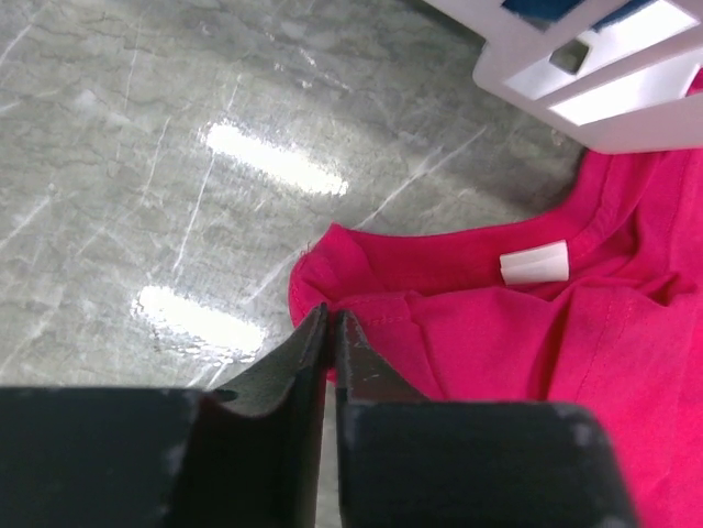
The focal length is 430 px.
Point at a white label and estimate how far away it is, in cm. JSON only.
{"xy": [545, 263], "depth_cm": 18.1}
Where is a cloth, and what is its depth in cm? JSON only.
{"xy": [606, 340], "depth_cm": 18.0}
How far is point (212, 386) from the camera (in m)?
0.195
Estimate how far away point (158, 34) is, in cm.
17.8
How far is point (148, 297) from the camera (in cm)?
18.9
